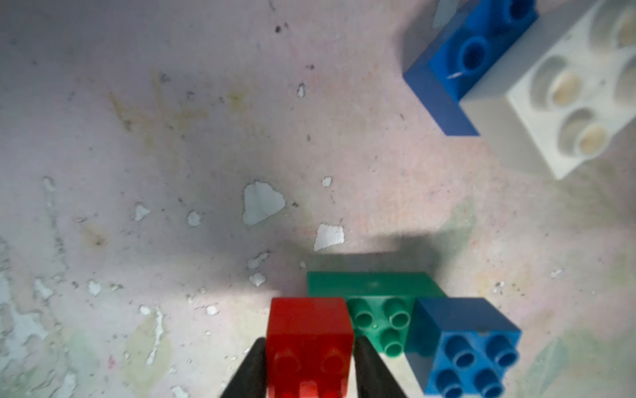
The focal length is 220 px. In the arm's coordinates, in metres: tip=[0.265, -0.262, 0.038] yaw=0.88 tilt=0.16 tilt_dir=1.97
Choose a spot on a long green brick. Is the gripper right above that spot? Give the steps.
Long green brick: pixel (375, 302)
Spot straight below the gripper: (311, 339)
Offset right in the picture ~ 0.028 m
Offset up in the picture ~ 0.012 m
Picture right, in the arm's axes = (cos(yaw), sin(yaw)) = (cos(0.88), sin(0.88)) = (0.637, 0.771)
Picture up, in the arm's axes = (-sin(yaw), cos(yaw)) = (-0.771, 0.637)
Move = offset right * picture right + offset up * picture up = 0.028 * (0.637, 0.771) + 0.012 * (-0.771, 0.637) = (0.009, 0.029) m
Goal = tip + move = (0.265, -0.262) + (0.009, 0.029) = (0.274, -0.233) m
Distance to move = sqrt(0.009**2 + 0.029**2) = 0.030 m
Lined up (within 0.02 m)? 0.030 >= 0.02, so no
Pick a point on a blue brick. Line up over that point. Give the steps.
Blue brick: pixel (461, 344)
Spot straight below the gripper: (311, 339)
Offset right in the picture ~ 0.053 m
Offset up in the picture ~ 0.010 m (as if seen from straight overhead; perspective puts the point's pixel below the landing spot)
Picture right, in the arm's axes = (cos(yaw), sin(yaw)) = (cos(0.88), sin(0.88)) = (0.637, 0.771)
Picture up, in the arm's axes = (-sin(yaw), cos(yaw)) = (-0.771, 0.637)
Move = offset right * picture right + offset up * picture up = 0.053 * (0.637, 0.771) + 0.010 * (-0.771, 0.637) = (0.026, 0.047) m
Goal = tip + move = (0.265, -0.262) + (0.026, 0.047) = (0.291, -0.215) m
Distance to move = sqrt(0.026**2 + 0.047**2) = 0.054 m
Already lined up (within 0.02 m)? 0.054 >= 0.02, so no
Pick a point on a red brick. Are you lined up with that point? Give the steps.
Red brick: pixel (309, 330)
Spot straight below the gripper: (311, 339)
Offset right in the picture ~ -0.001 m
Offset up in the picture ~ 0.016 m
Picture right, in the arm's axes = (cos(yaw), sin(yaw)) = (cos(0.88), sin(0.88)) = (0.637, 0.771)
Picture up, in the arm's axes = (-sin(yaw), cos(yaw)) = (-0.771, 0.637)
Move = offset right * picture right + offset up * picture up = -0.001 * (0.637, 0.771) + 0.016 * (-0.771, 0.637) = (-0.013, 0.009) m
Goal = tip + move = (0.265, -0.262) + (-0.013, 0.009) = (0.252, -0.253) m
Distance to move = sqrt((-0.013)**2 + 0.009**2) = 0.016 m
Lined up (within 0.02 m)? 0.016 < 0.02, so yes
